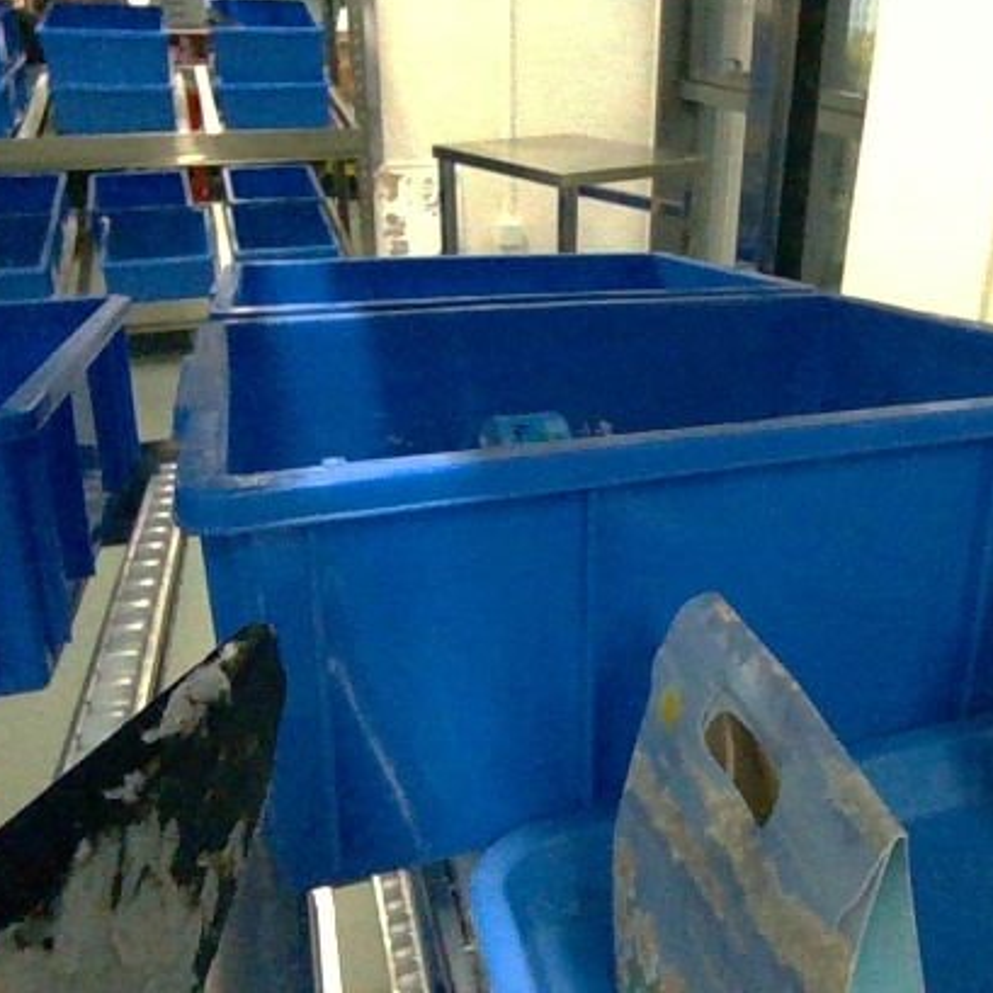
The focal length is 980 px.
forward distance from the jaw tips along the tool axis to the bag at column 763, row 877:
7.9 cm
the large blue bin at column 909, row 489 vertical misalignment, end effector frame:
16.7 cm down
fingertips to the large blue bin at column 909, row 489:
34.0 cm
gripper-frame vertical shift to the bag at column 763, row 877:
15.5 cm down
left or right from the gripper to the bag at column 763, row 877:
right
